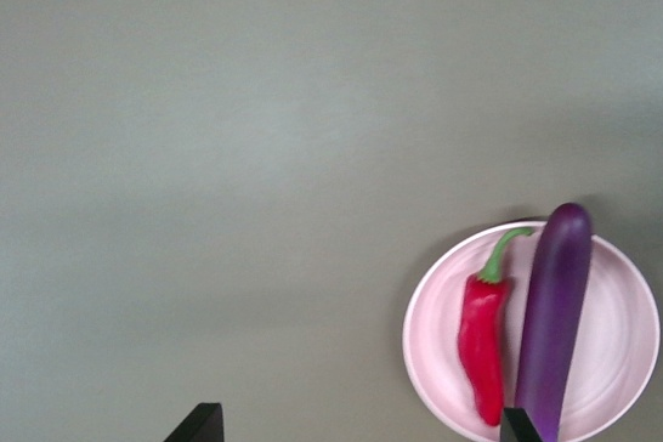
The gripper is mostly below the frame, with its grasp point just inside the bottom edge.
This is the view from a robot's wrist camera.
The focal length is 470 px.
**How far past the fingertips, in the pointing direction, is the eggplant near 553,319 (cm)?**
Approximately 17.3 cm

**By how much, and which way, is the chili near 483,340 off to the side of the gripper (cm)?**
Right: 8.1 cm

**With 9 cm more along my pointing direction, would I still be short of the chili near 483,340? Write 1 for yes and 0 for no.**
1

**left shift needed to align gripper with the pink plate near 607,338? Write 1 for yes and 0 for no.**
0

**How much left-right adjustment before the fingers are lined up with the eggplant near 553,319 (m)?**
Right: 0.125 m

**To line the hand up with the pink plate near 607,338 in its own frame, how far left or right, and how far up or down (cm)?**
Right: 18.5 cm / down: 2.2 cm

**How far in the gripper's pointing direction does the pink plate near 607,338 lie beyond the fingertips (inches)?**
Approximately 8.5 in

